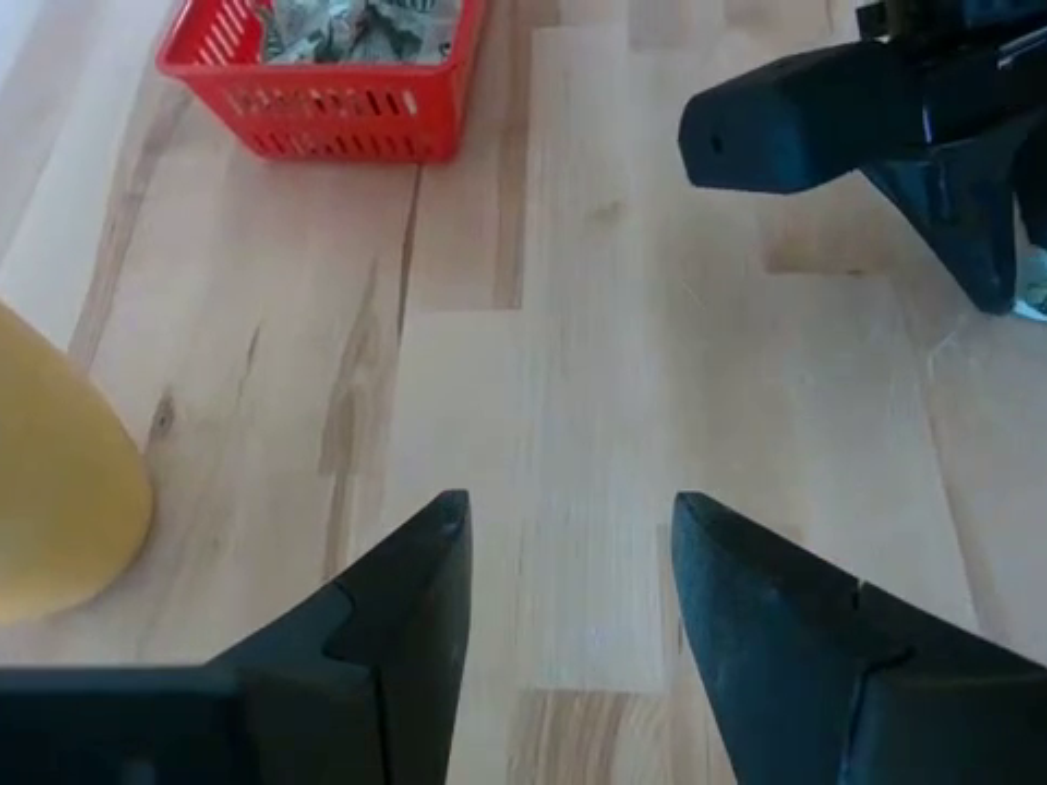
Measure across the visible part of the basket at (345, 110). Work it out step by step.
Physical size ≈ 10.4 cm
Opposite edges: (179, 80), (467, 80)
Size in pixels = 467 − 179 = 288 px
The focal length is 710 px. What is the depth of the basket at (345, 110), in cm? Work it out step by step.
Depth = focal length × physical size ÷ size in pixels = 710 × 10.4 ÷ 288 = 25.6 cm
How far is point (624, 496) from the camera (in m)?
0.22
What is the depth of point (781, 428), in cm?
22.6
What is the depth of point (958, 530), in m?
0.21
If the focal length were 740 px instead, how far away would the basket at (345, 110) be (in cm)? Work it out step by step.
Depth = focal length × physical size ÷ size in pixels = 740 × 10.4 ÷ 288 = 26.7 cm
